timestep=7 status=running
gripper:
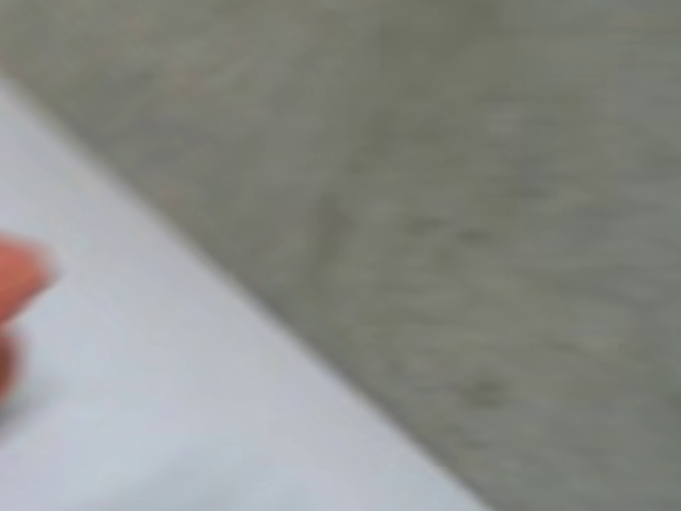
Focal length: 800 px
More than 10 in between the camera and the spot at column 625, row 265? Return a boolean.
true
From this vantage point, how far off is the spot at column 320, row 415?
24.4 in
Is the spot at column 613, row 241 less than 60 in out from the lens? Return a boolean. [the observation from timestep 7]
true
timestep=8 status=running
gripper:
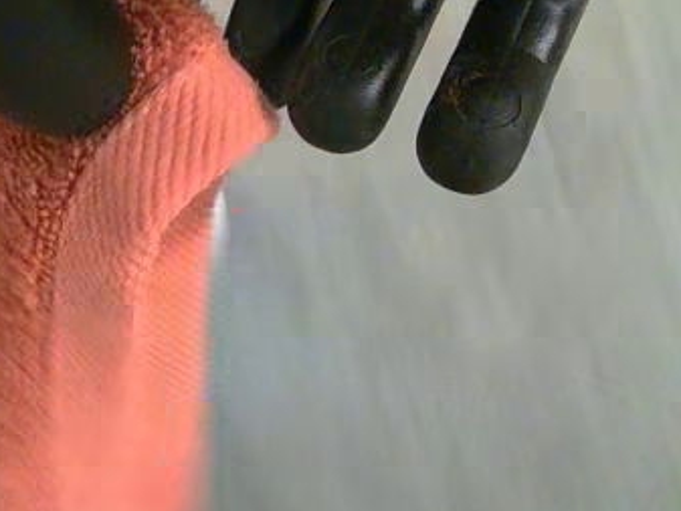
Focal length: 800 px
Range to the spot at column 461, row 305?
26.6 in
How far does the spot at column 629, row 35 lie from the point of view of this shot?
21.7 in
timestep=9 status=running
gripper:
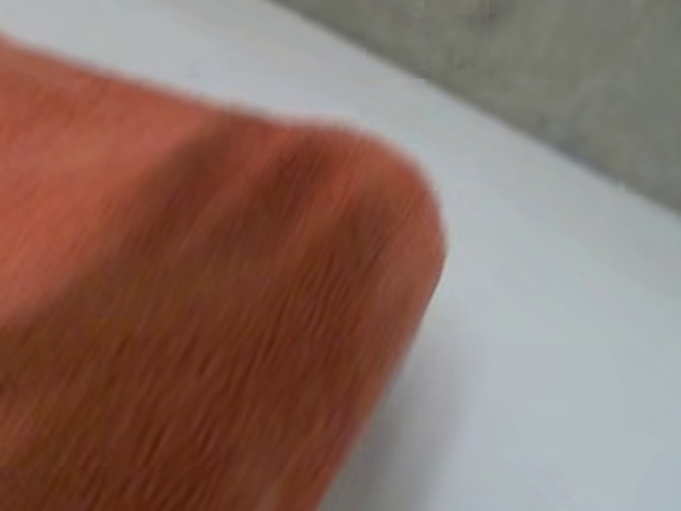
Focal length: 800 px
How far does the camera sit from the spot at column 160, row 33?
18.2 in
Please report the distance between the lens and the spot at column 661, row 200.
24.5 in
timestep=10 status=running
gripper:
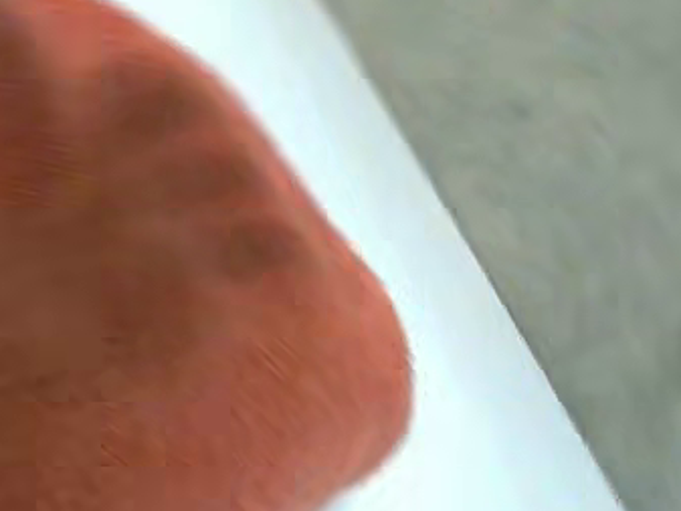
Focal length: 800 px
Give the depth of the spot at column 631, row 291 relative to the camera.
25.1 in
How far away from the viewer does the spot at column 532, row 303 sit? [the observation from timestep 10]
26.6 in
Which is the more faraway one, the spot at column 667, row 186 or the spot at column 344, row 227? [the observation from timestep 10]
the spot at column 667, row 186
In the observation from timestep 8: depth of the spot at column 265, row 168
24.7 in
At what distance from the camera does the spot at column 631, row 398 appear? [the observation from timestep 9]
13.2 in
